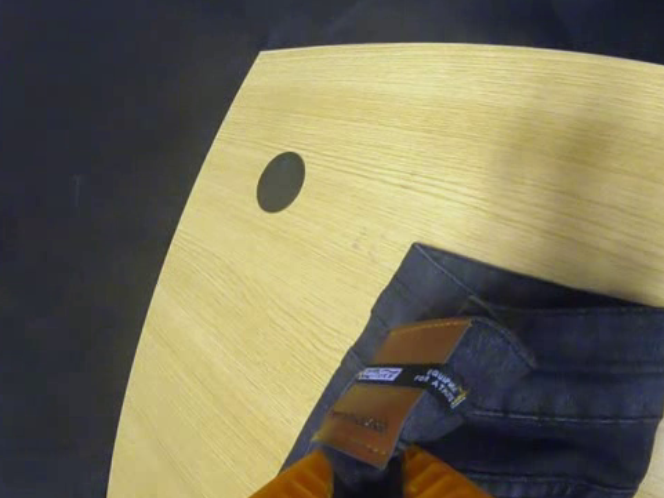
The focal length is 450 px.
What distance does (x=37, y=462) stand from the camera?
35.9 centimetres

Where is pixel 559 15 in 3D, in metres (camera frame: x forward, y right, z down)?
(0.505, 0.328, -0.397)

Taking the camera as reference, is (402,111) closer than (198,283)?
Yes

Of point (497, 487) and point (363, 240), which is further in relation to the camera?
point (363, 240)

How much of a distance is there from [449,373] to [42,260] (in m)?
0.35

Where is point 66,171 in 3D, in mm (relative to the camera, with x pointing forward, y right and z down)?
(319, -223, -74)

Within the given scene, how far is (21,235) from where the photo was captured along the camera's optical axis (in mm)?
302

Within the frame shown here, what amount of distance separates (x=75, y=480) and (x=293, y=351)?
38.5cm

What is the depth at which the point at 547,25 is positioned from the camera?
51.2 cm

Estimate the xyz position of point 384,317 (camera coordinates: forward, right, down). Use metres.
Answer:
(0.254, 0.031, 0.046)

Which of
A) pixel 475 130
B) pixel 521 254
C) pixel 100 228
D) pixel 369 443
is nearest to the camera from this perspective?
pixel 369 443

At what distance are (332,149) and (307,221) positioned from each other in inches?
2.57

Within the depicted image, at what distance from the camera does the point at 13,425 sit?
330 mm

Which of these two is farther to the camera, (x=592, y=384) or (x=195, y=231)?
(x=195, y=231)

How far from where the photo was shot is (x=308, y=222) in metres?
0.32

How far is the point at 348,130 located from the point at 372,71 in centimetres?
6.4

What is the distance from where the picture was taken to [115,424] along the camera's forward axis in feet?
1.40

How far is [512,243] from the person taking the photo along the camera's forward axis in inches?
8.73

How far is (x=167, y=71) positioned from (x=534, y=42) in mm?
504

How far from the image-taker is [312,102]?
0.36 m

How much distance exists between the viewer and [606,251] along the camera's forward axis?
0.19m

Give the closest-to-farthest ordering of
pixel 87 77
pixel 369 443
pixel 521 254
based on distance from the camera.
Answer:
pixel 369 443 → pixel 521 254 → pixel 87 77

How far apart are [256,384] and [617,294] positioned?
0.25 meters
